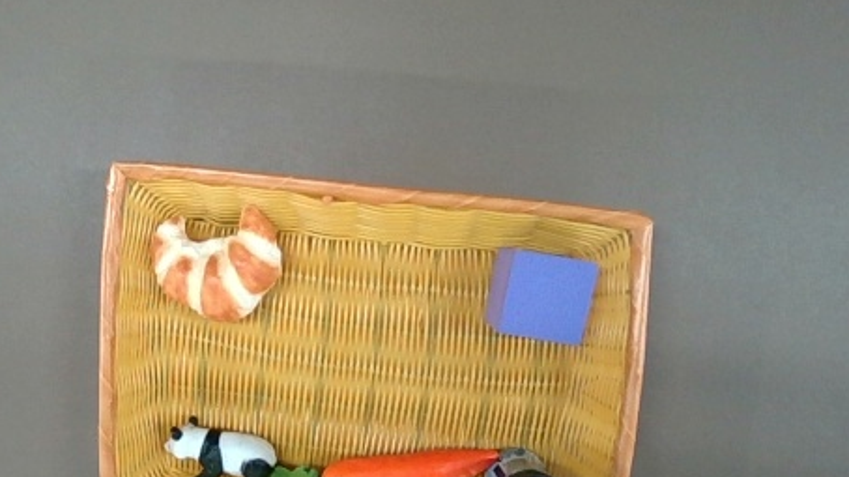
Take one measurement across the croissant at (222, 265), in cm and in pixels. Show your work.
Real size ≈ 9.9 cm
Opposite edges: (155, 276), (281, 257)
Apparent size = √((281 − 155)² + (276 − 257)²) = 127 px
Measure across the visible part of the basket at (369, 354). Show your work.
Real size ≈ 39.7 cm
Opposite edges: (102, 345), (635, 405)
Apparent size = √((635 − 102)² + (405 − 345)²) = 536 px
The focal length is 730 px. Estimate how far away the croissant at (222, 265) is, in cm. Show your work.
Distance = focal length × real size / apparent size = 730 × 9.9 / 127 = 56.9 cm
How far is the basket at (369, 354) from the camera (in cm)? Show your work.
Distance = focal length × real size / apparent size = 730 × 39.7 / 536 = 54.1 cm
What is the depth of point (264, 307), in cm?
59.4
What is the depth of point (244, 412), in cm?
60.7
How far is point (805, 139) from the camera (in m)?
0.555
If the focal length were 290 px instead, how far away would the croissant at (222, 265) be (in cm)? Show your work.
Distance = focal length × real size / apparent size = 290 × 9.9 / 127 = 22.6 cm
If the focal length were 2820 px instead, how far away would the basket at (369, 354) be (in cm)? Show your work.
Distance = focal length × real size / apparent size = 2820 × 39.7 / 536 = 208.9 cm
